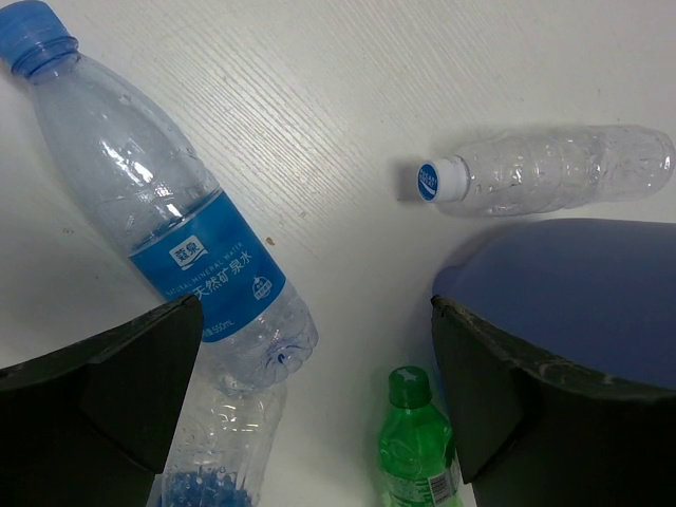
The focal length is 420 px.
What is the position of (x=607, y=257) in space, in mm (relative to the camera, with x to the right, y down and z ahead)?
(156, 0, 230)

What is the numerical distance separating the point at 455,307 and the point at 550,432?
6.2 cm

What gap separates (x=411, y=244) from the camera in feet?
1.059

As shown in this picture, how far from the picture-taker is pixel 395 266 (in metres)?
0.322

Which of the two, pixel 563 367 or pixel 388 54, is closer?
pixel 563 367

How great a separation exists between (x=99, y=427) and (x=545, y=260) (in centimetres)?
25.3

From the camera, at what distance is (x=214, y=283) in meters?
0.214

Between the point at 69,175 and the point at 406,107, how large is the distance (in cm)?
21.8

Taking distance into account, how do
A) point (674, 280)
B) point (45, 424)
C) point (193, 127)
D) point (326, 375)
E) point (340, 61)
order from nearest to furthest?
1. point (45, 424)
2. point (674, 280)
3. point (193, 127)
4. point (340, 61)
5. point (326, 375)

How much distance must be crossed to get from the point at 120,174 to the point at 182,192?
29 millimetres

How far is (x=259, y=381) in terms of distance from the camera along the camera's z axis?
0.245 m

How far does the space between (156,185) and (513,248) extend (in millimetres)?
235

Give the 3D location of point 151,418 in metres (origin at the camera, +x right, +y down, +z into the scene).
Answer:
(-0.047, 0.042, 0.107)

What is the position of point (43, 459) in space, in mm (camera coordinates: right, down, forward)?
(-48, 34, 69)

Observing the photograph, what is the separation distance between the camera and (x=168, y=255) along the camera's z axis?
20.6 centimetres

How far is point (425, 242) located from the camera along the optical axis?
1.071ft

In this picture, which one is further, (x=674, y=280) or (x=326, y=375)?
(x=326, y=375)

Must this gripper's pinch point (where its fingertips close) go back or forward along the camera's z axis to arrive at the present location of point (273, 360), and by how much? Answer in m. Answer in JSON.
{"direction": "forward", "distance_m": 0.090}

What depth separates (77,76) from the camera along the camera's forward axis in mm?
194

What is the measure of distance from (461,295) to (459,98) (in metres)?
0.148

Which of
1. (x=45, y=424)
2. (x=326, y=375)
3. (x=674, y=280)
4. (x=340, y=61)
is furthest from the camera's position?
(x=326, y=375)

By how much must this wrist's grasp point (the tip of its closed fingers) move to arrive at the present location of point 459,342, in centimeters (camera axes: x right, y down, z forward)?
(4.2, 0.7, -3.3)

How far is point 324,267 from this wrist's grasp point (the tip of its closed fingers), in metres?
0.152

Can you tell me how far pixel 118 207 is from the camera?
7.86 inches

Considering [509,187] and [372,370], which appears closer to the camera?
[509,187]

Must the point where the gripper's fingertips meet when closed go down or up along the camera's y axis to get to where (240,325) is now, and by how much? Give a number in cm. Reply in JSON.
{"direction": "down", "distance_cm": 2.0}

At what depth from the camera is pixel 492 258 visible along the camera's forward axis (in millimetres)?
297
